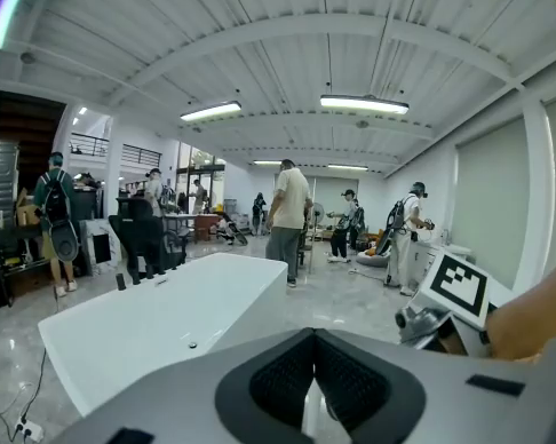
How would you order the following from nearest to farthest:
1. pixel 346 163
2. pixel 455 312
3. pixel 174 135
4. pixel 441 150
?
1. pixel 455 312
2. pixel 441 150
3. pixel 174 135
4. pixel 346 163

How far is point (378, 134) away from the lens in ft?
10.218

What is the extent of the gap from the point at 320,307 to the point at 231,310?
4.488ft

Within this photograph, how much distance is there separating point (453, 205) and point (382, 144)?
2.216 m

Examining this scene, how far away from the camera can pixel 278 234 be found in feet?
6.713

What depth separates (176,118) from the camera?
332.8 centimetres

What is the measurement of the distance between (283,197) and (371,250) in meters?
2.665

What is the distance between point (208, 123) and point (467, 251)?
5.174m

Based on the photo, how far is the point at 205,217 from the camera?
4855 millimetres

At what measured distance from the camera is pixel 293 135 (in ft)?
12.963

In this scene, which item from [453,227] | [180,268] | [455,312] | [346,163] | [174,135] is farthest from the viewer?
[346,163]

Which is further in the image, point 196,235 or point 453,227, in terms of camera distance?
point 196,235

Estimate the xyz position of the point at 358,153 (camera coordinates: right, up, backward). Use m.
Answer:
(2.098, 1.901, -4.248)

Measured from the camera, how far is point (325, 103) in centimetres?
208.0

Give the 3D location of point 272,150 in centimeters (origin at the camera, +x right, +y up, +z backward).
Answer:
(-18.1, 204.4, -489.0)

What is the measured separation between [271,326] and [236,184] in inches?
182.26

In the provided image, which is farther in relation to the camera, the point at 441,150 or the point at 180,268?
the point at 441,150

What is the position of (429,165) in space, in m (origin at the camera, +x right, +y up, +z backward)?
(3.054, 1.309, -2.727)

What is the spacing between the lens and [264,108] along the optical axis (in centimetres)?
297.3

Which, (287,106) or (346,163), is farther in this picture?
(346,163)

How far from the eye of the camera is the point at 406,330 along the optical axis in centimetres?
12.9

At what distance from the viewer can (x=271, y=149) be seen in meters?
4.893

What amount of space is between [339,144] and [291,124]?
1589mm
